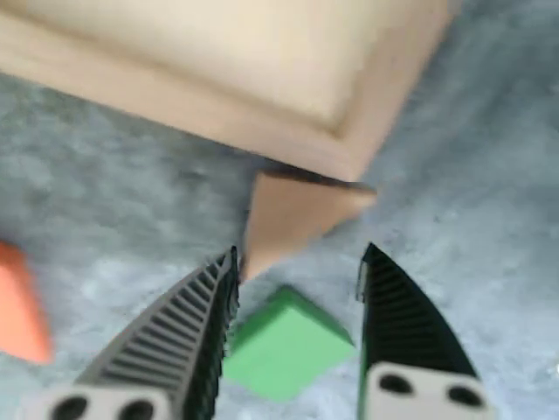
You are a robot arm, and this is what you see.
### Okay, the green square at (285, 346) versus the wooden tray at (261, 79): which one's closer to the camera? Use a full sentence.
Of the green square at (285, 346) and the wooden tray at (261, 79), the one in front from the camera's view is the wooden tray.

